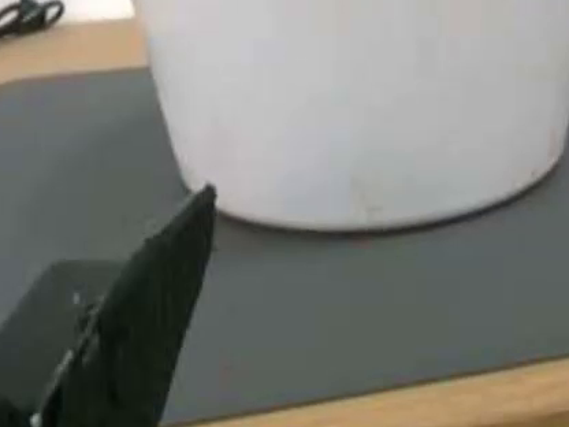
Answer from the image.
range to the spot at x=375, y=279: 22.9 cm
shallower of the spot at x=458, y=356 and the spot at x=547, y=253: The spot at x=458, y=356
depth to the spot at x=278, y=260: 25.0 cm
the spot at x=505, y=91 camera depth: 23.8 cm
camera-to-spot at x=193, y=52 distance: 25.5 cm
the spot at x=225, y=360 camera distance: 20.4 cm
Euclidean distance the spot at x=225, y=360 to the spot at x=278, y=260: 5.2 cm
